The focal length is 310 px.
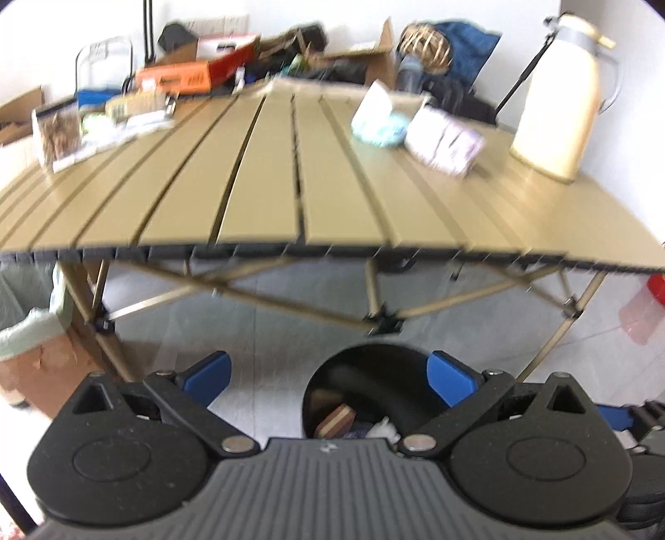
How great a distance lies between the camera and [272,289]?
0.86 m

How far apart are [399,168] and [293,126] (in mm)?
183

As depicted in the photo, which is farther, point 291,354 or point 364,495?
point 291,354

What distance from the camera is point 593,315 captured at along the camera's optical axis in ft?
2.94

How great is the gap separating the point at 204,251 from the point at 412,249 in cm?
13.9

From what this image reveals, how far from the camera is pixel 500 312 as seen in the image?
87.3cm

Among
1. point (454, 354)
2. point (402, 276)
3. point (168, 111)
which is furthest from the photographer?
point (402, 276)

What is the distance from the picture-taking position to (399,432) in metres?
0.54

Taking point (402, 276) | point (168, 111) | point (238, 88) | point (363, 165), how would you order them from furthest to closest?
point (402, 276) > point (238, 88) > point (168, 111) > point (363, 165)

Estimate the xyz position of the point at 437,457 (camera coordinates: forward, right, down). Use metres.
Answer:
(0.056, 0.023, 0.039)

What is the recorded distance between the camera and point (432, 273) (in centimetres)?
97.2

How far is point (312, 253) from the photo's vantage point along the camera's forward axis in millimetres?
202

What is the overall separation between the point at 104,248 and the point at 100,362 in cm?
38.7

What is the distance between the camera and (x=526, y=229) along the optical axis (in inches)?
10.07

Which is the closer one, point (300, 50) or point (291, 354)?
point (291, 354)

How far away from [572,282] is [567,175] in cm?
88.0

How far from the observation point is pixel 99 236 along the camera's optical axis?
186mm

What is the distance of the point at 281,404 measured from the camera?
2.019 feet

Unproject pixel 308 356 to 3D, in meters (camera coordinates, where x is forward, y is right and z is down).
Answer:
(0.713, -0.052, 0.184)

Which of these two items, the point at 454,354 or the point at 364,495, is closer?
the point at 364,495

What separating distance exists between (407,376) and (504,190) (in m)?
0.30

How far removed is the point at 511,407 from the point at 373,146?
351mm

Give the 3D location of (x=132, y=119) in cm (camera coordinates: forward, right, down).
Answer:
(42.7, -36.0, -28.9)
